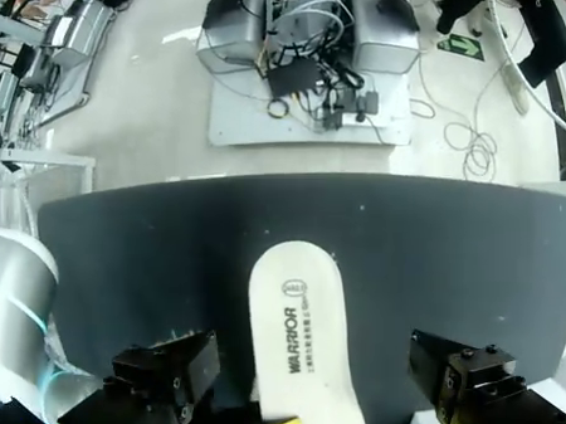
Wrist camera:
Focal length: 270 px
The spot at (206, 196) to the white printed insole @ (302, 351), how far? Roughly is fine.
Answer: 25 centimeters.
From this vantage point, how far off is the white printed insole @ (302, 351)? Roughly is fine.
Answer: 17 centimeters.
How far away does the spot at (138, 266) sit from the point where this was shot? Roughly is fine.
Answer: 37 centimeters.
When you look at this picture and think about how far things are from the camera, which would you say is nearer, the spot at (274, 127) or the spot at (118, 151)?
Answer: The spot at (274, 127).
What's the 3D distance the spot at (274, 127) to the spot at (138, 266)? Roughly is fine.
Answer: 78 centimeters.
